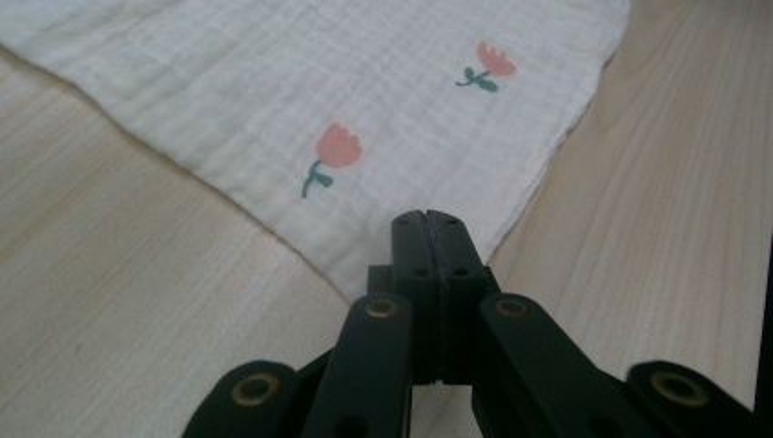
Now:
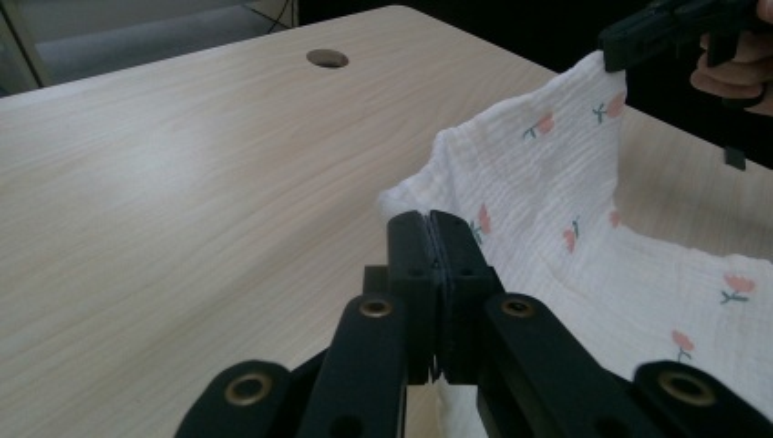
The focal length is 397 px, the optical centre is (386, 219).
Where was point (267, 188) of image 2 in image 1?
out of view
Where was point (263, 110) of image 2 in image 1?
out of view
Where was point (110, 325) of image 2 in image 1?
out of view
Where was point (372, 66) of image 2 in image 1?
out of view
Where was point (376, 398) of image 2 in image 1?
on the gripper
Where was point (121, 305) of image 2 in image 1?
out of view
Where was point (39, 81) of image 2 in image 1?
out of view
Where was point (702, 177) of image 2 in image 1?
out of view
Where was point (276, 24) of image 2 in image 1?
out of view
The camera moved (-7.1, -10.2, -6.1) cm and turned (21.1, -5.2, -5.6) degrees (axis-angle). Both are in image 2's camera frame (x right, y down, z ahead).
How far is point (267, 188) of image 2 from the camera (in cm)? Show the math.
Match in image 1: out of view, so can't triangulate
Depth ≈ 29.7 cm
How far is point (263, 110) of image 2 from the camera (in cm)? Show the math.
Match in image 1: out of view, so can't triangulate
Depth ≈ 36.7 cm
